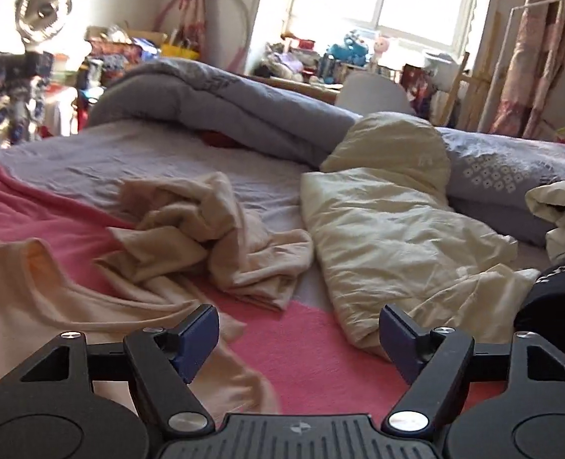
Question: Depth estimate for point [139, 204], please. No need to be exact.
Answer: ~18 in

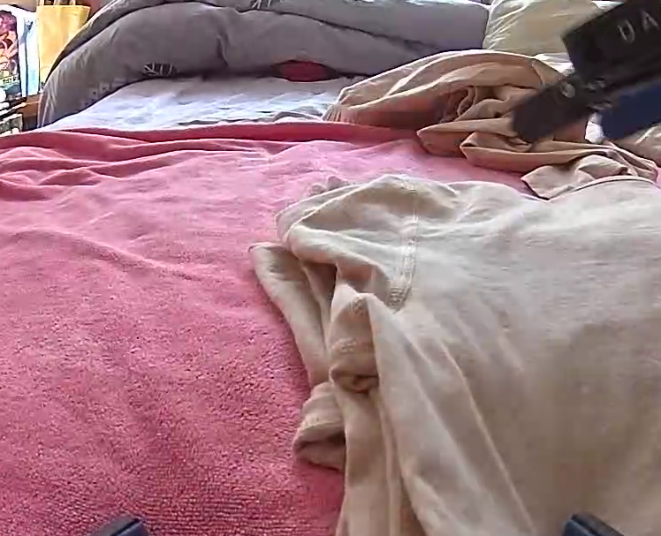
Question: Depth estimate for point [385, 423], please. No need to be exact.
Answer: ~6 in

